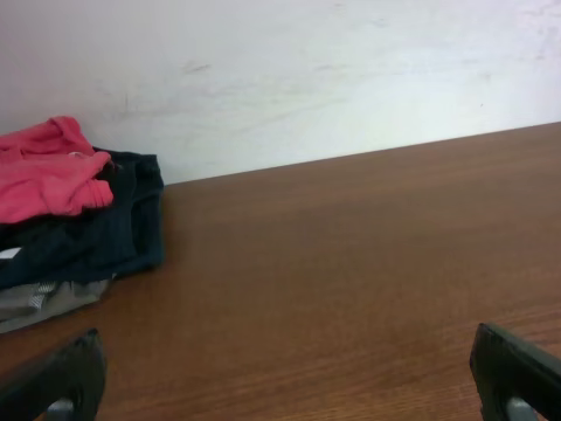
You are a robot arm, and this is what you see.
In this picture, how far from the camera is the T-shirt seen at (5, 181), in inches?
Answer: That's 15.2 inches.
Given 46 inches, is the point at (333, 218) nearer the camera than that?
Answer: yes
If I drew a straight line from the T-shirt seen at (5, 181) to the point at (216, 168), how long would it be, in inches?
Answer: 11.7 inches
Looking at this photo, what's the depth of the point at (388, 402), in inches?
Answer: About 10.1 inches from the camera.
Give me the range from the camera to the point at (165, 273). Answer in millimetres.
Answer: About 419 millimetres from the camera.
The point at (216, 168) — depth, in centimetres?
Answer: Somewhere near 62.5 centimetres.
